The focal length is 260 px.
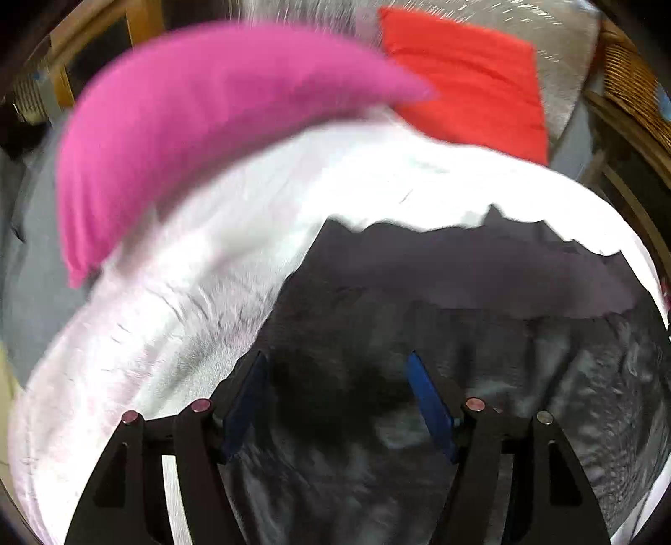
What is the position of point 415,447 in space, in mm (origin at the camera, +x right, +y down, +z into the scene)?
(40, 81, 107)

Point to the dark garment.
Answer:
[482,336]

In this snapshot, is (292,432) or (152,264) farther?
(152,264)

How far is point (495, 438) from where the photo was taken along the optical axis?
53mm

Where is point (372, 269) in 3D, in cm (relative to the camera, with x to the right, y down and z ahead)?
(2.7, -1.2, 18.8)

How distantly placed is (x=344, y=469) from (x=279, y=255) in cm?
18.7

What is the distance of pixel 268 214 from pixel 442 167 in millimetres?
233

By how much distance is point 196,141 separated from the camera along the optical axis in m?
0.134

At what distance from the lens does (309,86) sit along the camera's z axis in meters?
0.148

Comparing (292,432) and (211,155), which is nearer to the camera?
(292,432)

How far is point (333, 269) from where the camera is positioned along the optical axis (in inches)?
7.32

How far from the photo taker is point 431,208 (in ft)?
0.855

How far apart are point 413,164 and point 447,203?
0.061 metres

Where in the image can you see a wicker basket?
(633, 80)

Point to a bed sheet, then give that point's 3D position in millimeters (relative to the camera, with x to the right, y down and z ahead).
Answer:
[176, 336], at (-134, 42, 185)

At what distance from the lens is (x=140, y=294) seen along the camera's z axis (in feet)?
0.704

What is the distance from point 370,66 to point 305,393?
25.8 cm

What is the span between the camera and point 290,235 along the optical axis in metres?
0.241

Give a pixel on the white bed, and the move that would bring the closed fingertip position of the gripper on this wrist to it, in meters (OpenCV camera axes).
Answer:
(235, 302), offset (-0.085, -0.021, 0.076)

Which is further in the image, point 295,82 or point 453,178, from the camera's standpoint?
point 453,178

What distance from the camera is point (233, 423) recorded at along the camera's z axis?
0.068 meters
